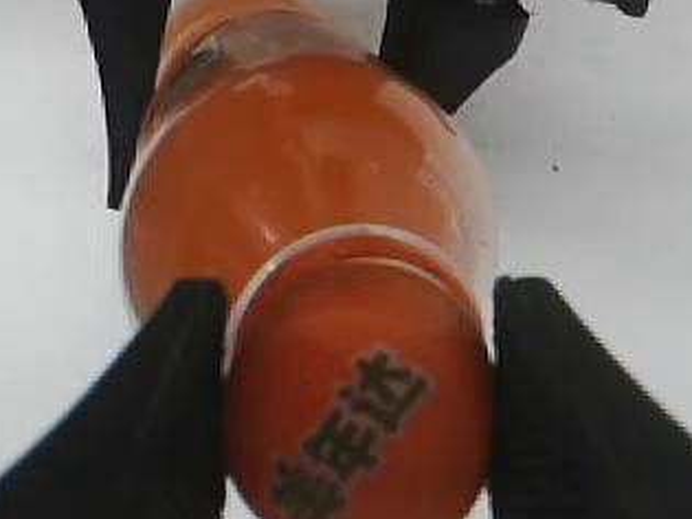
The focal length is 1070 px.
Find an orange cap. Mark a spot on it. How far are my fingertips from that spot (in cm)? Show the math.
Where the fingertips would meet: at (364, 360), depth ≈ 12.1 cm
Orange cap: at (356, 403), depth ≈ 10.2 cm
Forward = object depth - fingertip depth = 10.2 - 12.1 = -1.9 cm
Right of the fingertips ≈ 0.0 cm
Down from the fingertips ≈ 0.0 cm
Distance = sqrt(forward^2 + right^2 + down^2) = sqrt((-1.9)^2 + 0.0^2 + 0.0^2) = 1.9 cm
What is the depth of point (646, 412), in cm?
8.9
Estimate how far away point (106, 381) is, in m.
0.094
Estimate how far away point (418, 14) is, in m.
0.251
